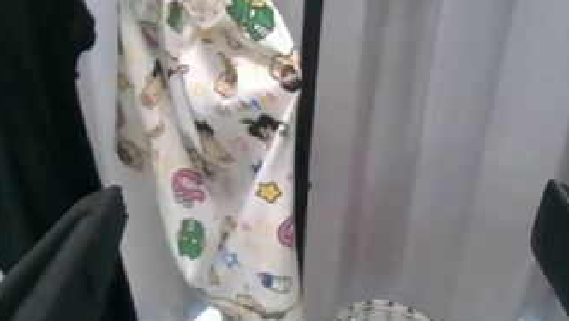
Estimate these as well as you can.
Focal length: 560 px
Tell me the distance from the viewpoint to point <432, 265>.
about 122.9 cm

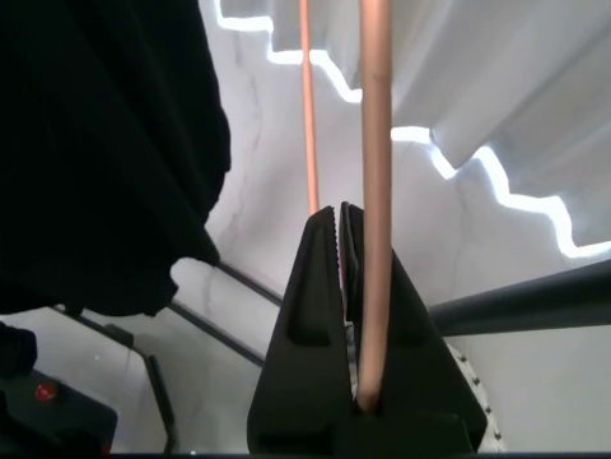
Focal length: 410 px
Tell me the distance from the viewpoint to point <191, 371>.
about 100.4 cm

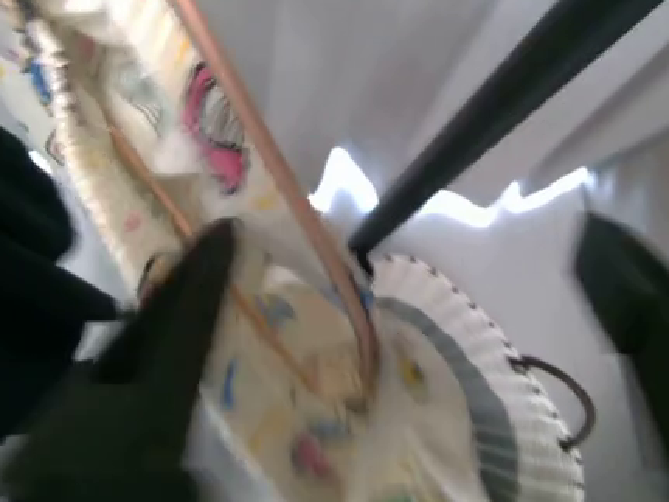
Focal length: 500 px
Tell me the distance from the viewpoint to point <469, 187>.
about 114.7 cm

